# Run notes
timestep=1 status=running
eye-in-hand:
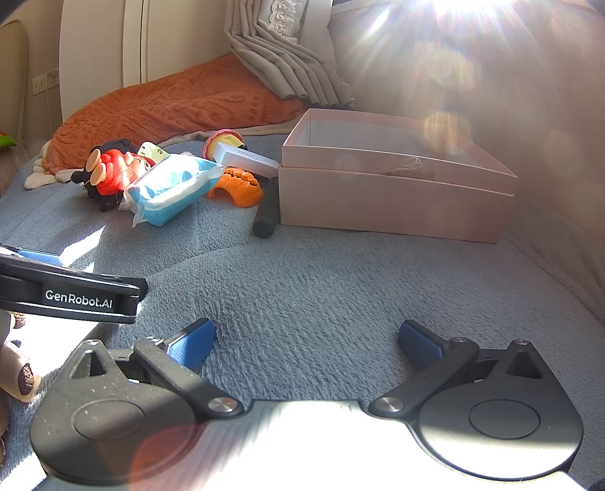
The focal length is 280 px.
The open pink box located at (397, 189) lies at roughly 18.4 cm from the camera.
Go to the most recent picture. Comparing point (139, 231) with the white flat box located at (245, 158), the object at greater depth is the white flat box located at (245, 158).
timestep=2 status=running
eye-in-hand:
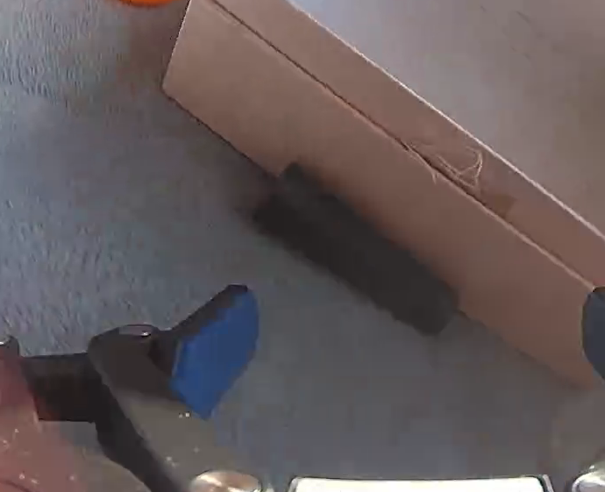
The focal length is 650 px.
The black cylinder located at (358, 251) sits 20.7 cm from the camera.
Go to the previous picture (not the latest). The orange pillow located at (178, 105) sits 45.2 cm from the camera.
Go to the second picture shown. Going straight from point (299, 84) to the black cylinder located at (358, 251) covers 5.5 cm.
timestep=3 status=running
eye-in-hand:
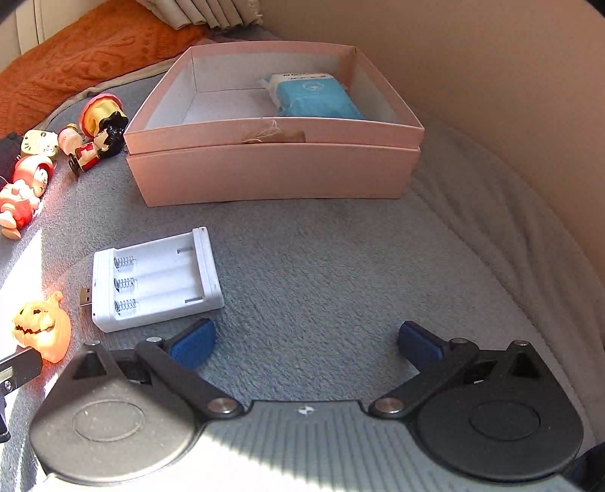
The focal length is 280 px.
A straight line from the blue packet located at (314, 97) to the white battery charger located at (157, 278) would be 19.1 cm long.
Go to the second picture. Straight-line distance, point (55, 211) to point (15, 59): 5.8 cm.
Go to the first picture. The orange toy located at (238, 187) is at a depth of 23.9 cm.
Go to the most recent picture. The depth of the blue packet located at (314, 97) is 21.8 cm.
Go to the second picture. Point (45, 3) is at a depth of 21.5 cm.
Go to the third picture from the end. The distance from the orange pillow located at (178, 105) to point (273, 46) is 24.3 cm.
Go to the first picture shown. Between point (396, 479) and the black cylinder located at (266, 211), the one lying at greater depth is the black cylinder located at (266, 211).
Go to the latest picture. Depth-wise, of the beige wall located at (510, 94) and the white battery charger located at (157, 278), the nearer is the white battery charger.
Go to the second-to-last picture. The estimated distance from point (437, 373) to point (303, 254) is 5.8 cm.
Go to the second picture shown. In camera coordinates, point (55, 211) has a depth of 18.4 cm.
